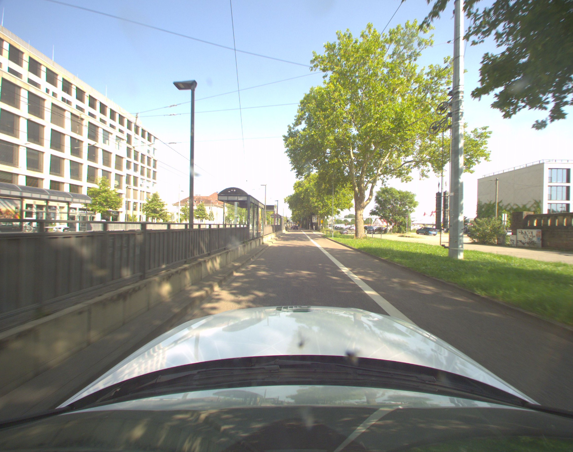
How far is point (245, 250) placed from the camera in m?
10.3

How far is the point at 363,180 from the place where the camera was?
2694cm

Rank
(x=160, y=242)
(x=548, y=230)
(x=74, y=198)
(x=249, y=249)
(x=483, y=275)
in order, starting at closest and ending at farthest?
(x=160, y=242) → (x=483, y=275) → (x=249, y=249) → (x=548, y=230) → (x=74, y=198)

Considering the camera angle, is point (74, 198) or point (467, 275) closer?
point (467, 275)

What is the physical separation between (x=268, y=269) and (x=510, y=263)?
8.16 metres

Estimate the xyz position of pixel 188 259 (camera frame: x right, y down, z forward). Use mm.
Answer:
(-2430, 817, 5084)

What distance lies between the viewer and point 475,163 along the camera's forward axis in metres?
18.4

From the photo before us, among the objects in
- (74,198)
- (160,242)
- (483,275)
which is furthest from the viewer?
(74,198)

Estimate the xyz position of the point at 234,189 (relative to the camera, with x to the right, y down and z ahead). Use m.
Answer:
(-3.13, -1.93, 12.06)

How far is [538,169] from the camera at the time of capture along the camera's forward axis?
137 ft

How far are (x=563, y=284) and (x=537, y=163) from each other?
58.1 m

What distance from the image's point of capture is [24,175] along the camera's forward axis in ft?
92.7

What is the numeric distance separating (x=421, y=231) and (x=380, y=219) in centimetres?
804

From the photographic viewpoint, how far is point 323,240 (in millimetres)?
20991

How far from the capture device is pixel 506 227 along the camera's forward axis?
52.6ft

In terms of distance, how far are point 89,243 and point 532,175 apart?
68.7 meters

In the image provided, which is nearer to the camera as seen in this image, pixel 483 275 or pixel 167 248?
pixel 167 248

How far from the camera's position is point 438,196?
9.59 meters

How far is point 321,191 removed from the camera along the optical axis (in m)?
28.0

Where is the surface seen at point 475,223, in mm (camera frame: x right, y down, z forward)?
(14993, -61, 17343)

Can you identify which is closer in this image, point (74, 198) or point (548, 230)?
point (548, 230)

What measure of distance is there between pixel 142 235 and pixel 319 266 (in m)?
17.6

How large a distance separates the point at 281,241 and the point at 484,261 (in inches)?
552
